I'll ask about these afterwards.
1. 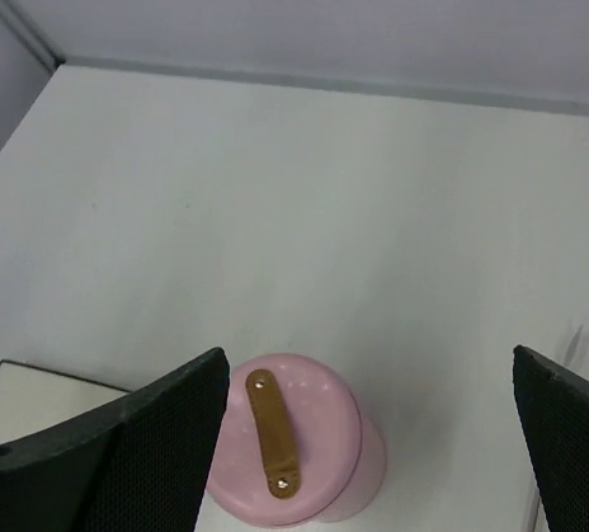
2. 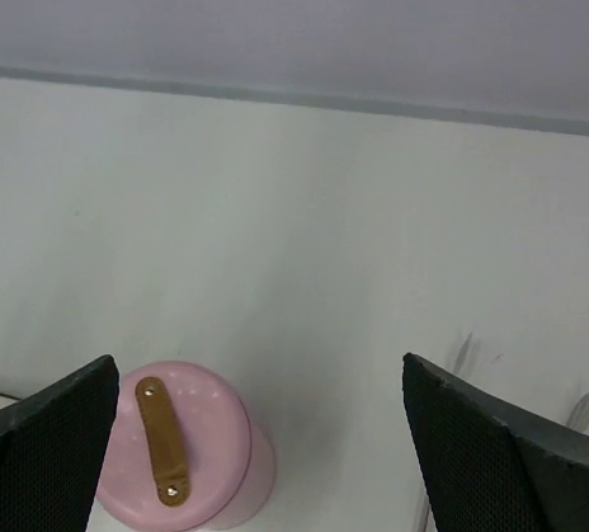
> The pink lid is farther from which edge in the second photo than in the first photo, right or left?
right
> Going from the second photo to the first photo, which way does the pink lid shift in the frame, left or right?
right
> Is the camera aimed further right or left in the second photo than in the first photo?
right
